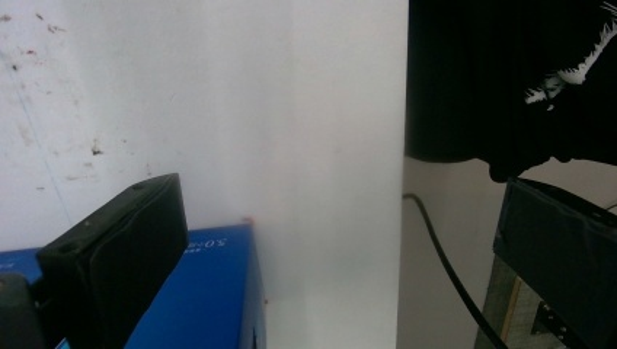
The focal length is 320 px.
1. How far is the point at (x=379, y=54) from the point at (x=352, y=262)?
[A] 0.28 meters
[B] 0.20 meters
[B]
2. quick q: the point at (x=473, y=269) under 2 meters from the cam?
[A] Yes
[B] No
[A]
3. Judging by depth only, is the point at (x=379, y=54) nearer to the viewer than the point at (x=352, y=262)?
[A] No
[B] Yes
[B]
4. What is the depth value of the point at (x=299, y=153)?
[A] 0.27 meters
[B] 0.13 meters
[A]
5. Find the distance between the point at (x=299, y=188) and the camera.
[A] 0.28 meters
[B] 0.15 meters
[A]
